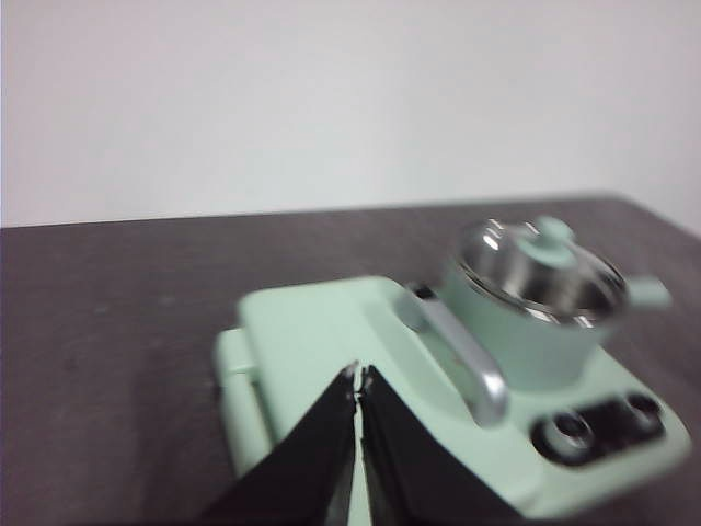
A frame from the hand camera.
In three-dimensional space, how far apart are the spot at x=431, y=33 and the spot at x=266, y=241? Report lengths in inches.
approximately 15.4 in
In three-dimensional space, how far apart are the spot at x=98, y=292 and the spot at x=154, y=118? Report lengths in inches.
approximately 9.4 in
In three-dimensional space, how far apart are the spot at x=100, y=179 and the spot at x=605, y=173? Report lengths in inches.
approximately 37.3 in
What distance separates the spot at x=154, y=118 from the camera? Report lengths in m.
approximately 0.647 m
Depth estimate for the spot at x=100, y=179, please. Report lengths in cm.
approximately 65.8 cm
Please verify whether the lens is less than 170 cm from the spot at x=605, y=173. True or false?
true
